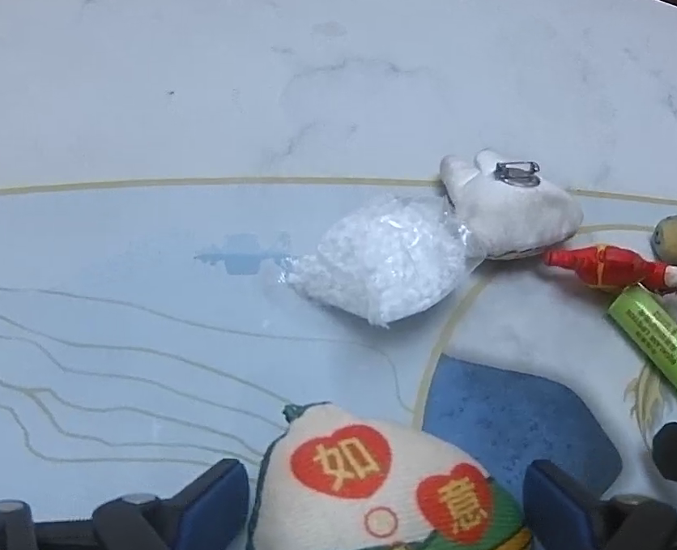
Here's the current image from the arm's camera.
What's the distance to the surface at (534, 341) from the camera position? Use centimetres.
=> 20.8 cm.
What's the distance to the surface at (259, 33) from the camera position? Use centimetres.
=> It's roughly 32.0 cm from the lens.
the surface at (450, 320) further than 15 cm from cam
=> yes
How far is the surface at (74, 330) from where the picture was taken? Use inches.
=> 7.5 in from the camera.
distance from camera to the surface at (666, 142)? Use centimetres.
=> That's 31.1 cm.
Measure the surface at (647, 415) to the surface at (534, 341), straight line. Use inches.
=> approx 2.0 in
